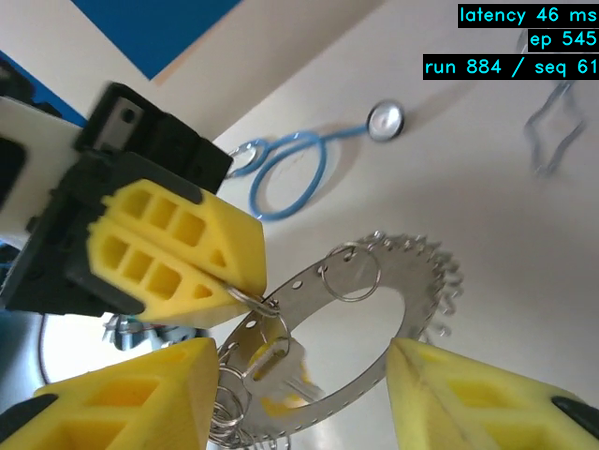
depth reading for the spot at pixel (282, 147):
53.2 cm
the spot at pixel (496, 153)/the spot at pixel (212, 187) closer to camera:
the spot at pixel (212, 187)
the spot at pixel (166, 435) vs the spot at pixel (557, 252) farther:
the spot at pixel (557, 252)
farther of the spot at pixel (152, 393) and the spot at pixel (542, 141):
the spot at pixel (542, 141)
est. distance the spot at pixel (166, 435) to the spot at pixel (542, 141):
38.1 cm
